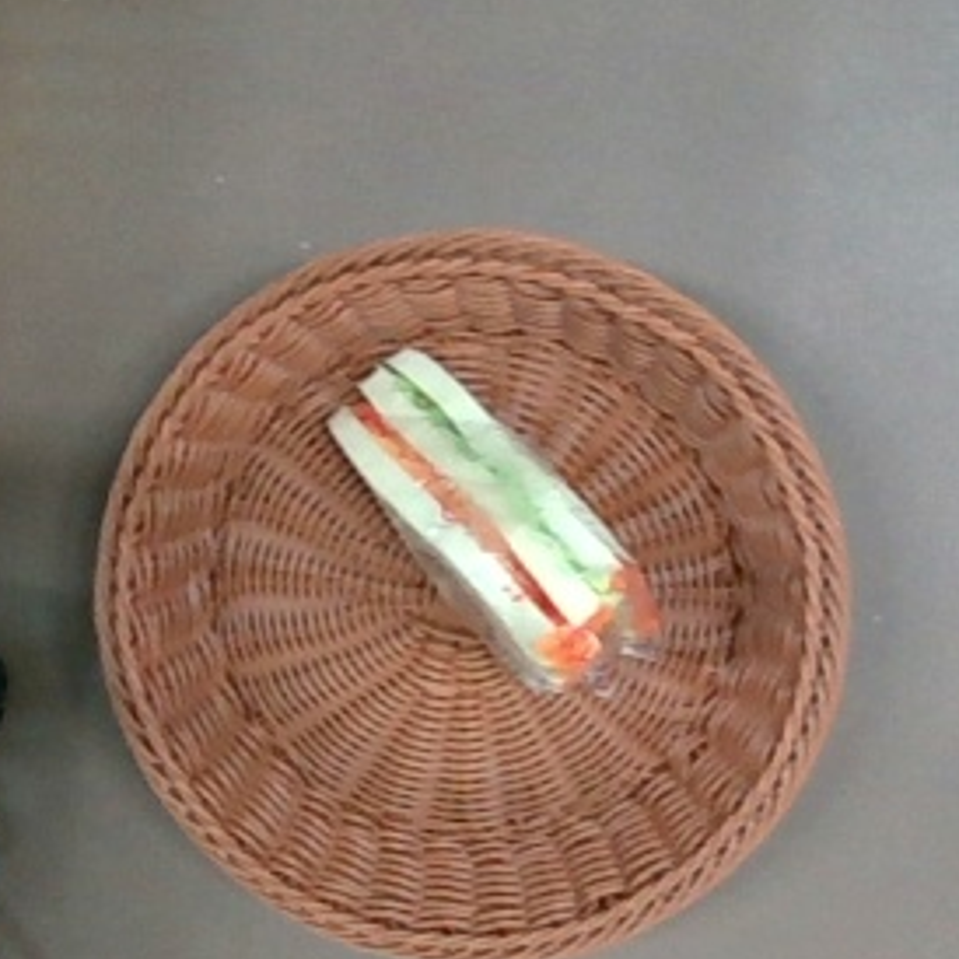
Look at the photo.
Input: If a label said the plastic-wrapped sandwich seen at (512, 537) is longer than the round reddish-brown basket seen at (425, 806), would the label be inaccurate?
Output: Yes
Input: If a claw at its widest opening fit the plastic-wrapped sandwich seen at (512, 537) with no room to spare, could it pick up the round reddish-brown basket seen at (425, 806)?
Output: No
